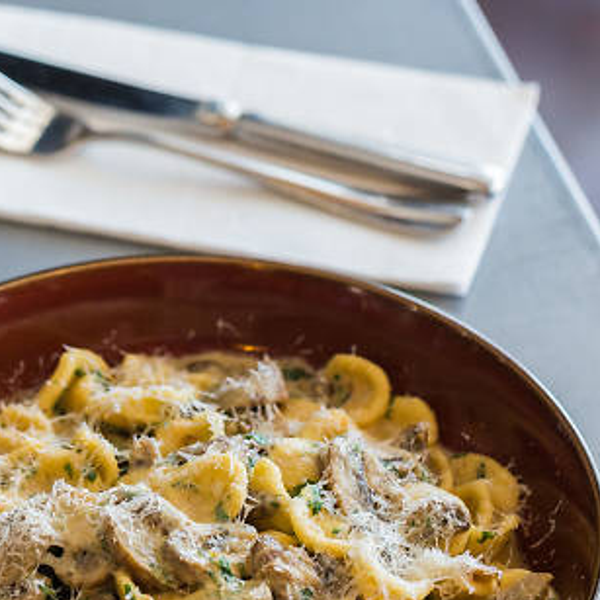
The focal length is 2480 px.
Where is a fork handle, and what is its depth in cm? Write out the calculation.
Position in the image: (309, 184)
Edge pixels: (94, 129), (458, 223)
Apparent span = √((458 - 94)² + (223 - 129)²) = 376 px
Real span ≈ 12.7 cm
Distance = focal length × real span / apparent span = 2480 × 12.7 / 376 = 83.8 cm
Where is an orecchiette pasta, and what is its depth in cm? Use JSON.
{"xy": [192, 577], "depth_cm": 65.4}
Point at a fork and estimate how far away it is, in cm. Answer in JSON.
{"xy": [63, 131], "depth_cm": 86.2}
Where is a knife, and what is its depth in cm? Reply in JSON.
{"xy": [243, 126], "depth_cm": 86.1}
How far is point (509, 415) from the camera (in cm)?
71.9
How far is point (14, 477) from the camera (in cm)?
70.0
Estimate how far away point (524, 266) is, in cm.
83.2
